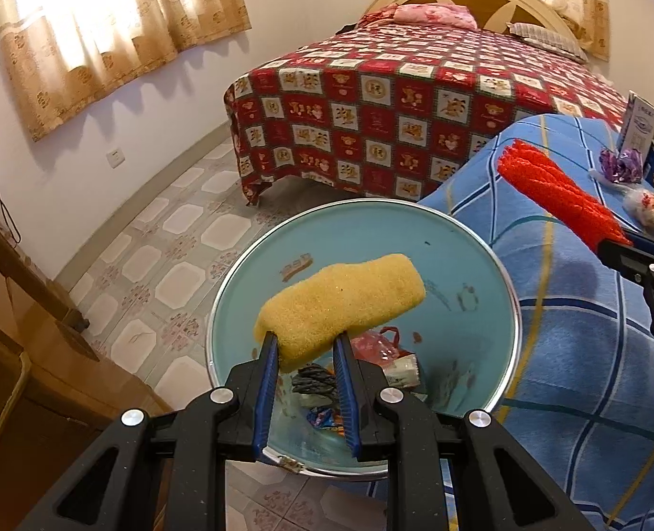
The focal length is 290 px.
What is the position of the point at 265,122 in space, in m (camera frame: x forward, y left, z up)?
(0.893, 0.199, 0.482)

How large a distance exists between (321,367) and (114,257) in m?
1.360

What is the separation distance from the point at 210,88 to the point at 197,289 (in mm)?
1367

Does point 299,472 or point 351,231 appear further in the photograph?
point 351,231

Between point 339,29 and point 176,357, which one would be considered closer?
point 176,357

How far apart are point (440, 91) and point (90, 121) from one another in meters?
1.462

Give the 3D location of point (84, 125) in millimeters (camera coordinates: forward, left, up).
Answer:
(920, 1129, 673)

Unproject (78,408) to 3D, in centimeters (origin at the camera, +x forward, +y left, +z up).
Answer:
(23.9, 31.0, -18.3)

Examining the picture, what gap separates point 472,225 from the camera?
12.42 inches

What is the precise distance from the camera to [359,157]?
84.1 cm

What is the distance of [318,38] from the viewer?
87.17 inches

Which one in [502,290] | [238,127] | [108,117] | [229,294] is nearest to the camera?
[502,290]

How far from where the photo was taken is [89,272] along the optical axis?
114.2cm

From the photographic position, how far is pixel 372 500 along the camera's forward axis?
0.530 metres

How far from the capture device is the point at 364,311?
4.78 inches

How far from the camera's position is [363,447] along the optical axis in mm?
61

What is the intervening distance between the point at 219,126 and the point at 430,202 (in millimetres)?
1777

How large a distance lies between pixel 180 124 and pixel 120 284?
3.307ft

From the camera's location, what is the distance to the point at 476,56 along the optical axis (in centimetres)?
71.1

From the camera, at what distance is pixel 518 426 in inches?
6.07

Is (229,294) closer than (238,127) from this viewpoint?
Yes

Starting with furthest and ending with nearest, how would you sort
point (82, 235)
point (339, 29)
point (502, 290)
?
point (339, 29) → point (82, 235) → point (502, 290)

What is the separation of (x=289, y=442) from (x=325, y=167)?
0.882 m
